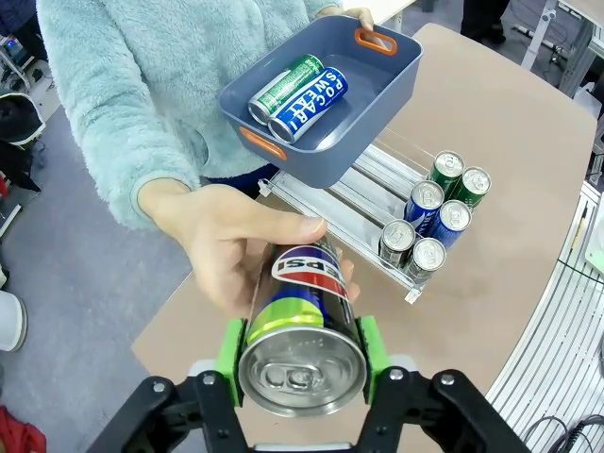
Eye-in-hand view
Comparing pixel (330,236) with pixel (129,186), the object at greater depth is pixel (330,236).
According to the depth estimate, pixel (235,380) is 10.9 cm from the camera.
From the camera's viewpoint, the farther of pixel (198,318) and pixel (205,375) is pixel (198,318).
